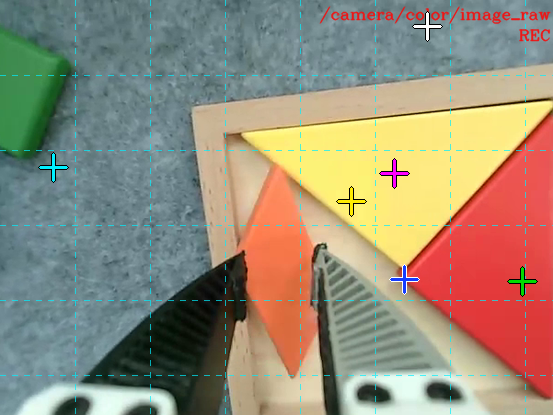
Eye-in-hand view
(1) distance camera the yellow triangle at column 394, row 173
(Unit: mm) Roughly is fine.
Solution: 132
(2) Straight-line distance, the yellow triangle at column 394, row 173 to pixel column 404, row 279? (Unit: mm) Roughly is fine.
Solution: 35
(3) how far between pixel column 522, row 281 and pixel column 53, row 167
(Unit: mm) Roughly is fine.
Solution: 162
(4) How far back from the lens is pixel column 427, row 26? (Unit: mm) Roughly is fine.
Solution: 133
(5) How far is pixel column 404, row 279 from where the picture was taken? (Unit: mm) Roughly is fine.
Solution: 138
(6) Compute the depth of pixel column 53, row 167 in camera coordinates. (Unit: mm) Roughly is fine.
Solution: 145
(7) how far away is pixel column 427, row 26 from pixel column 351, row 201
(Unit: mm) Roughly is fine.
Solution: 60
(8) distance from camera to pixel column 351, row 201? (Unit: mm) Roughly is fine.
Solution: 134
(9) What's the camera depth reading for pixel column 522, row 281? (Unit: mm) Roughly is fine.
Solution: 137
